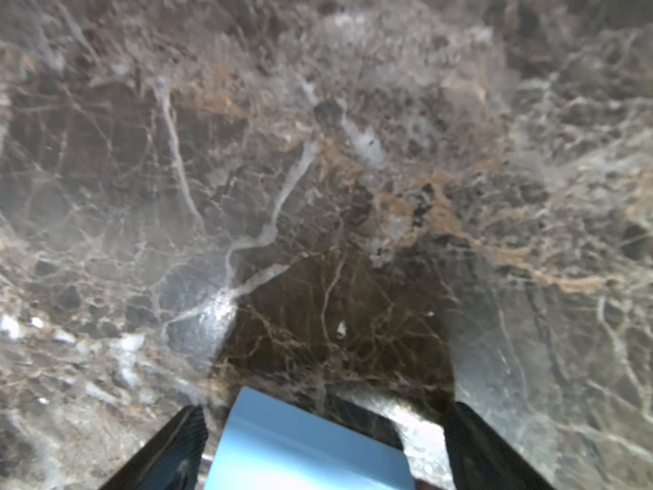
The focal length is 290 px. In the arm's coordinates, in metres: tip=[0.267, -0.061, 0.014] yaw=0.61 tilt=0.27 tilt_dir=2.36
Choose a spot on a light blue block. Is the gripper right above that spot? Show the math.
Light blue block: pixel (293, 466)
Spot straight below the gripper: (319, 415)
Gap right in the picture: about -0.007 m
Gap up in the picture: about -0.005 m
Picture right, in the arm's axes = (cos(yaw), sin(yaw)) = (cos(0.61), sin(0.61)) = (0.820, 0.573)
Picture up, in the arm's axes = (-sin(yaw), cos(yaw)) = (-0.573, 0.820)
Move = gap right * picture right + gap up * picture up = -0.007 * (0.820, 0.573) + (-0.005) * (-0.573, 0.820) = (-0.003, -0.008) m
Goal = tip + move = (0.267, -0.061) + (-0.003, -0.008) = (0.264, -0.069) m
Length of the move = sqrt((-0.003)^2 + (-0.008)^2) = 0.009 m
Lined up (within 0.02 m)? 0.009 < 0.02, so yes
